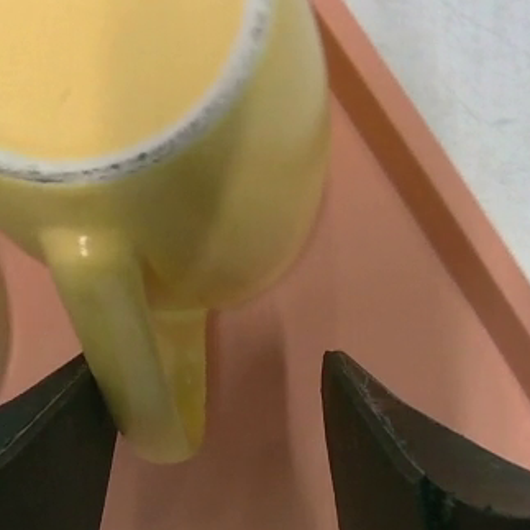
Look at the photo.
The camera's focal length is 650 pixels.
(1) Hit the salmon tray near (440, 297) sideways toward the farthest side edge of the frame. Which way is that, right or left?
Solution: Left
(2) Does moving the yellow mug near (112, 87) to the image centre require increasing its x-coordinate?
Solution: Yes
